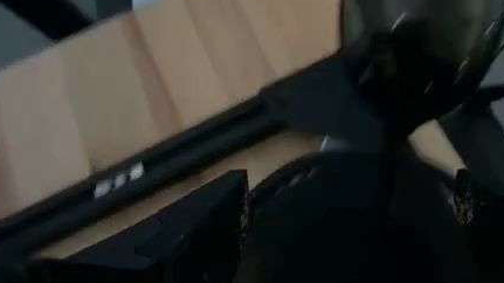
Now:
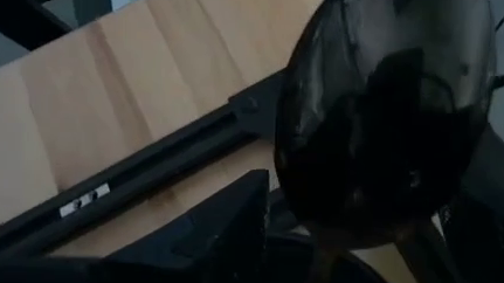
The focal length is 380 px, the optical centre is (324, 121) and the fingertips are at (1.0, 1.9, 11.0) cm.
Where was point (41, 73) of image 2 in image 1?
[78, 61]
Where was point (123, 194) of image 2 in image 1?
[154, 178]
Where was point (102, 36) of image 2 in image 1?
[137, 26]
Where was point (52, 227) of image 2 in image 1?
[83, 207]
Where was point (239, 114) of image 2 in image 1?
[269, 105]
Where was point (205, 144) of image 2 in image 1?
[236, 132]
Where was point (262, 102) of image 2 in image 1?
[293, 94]
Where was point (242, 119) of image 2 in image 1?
[272, 110]
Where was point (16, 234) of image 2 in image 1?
[50, 212]
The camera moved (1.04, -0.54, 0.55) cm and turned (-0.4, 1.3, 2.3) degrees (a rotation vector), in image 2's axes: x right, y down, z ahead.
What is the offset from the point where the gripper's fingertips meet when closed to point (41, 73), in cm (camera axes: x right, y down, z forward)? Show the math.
Match in image 1: (78, 61)
Lens distortion: small
Without the rotation = (78, 61) rotated by (0.4, -1.3, -2.3) degrees = (63, 68)
Disparity in x = 63 − 41 = 22 px
Pixels from centre = 63 − 324 = -261 px
Depth = (focal length × move right − pixels from centre × move ahead) / disparity = (380 × 1.04 − (-261) × 0.55) / 22 = (395.2 − (-143.55)) / 22 = 538.75 / 22 = 24.5 cm
Right of the camera ≈ -18.5 cm
Down from the camera ≈ -3.2 cm
Offset = (right, down, depth) − fingertips = (-18.5, -3.2, 24.5) − (1.0, 1.9, 11.0) = (-19.5, -5.1, 13.5) cm
Between the fingers? no
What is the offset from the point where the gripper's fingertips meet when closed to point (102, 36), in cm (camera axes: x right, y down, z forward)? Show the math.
Match in image 1: (137, 26)
Lens distortion: small
Without the rotation = (137, 26) rotated by (0.4, -1.3, -2.3) degrees = (122, 30)
Disparity in x = 122 − 102 = 20 px
Pixels from centre = 122 − 324 = -202 px
Depth = (focal length × move right − pixels from centre × move ahead) / disparity = (380 × 1.04 − (-202) × 0.55) / 20 = (395.2 − (-111.1)) / 20 = 506.3 / 20 = 25.3 cm
Right of the camera = (x − centre x) × depth / focal length = (102 − 324) × 25.3 / 380 = -14.8 cm
Down from the camera = (y − centre y) × depth / focal length = (36 − 121) × 25.3 / 380 = -5.7 cm
Offset = (right, down, depth) − fingertips = (-14.8, -5.7, 25.3) − (1.0, 1.9, 11.0) = (-15.8, -7.6, 14.3) cm
Between the fingers? no
